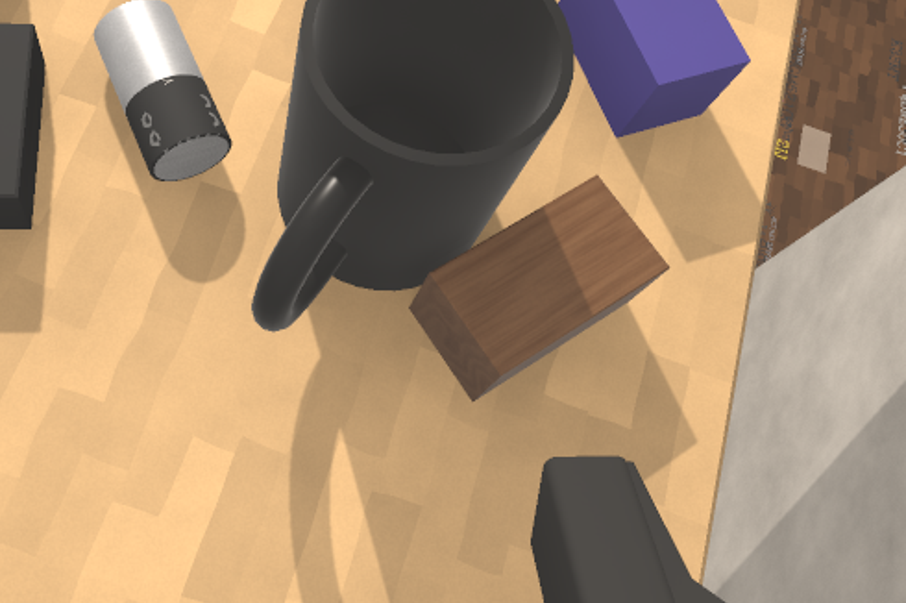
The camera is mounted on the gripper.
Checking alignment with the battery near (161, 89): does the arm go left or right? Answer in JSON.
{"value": "left"}
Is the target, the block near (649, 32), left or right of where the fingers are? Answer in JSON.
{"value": "right"}
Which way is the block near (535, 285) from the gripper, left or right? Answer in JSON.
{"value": "right"}
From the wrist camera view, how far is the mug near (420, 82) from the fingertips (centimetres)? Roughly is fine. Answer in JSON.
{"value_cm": 20}
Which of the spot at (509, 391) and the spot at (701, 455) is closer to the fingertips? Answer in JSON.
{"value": "spot at (509, 391)"}
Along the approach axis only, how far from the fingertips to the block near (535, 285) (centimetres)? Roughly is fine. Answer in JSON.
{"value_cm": 12}
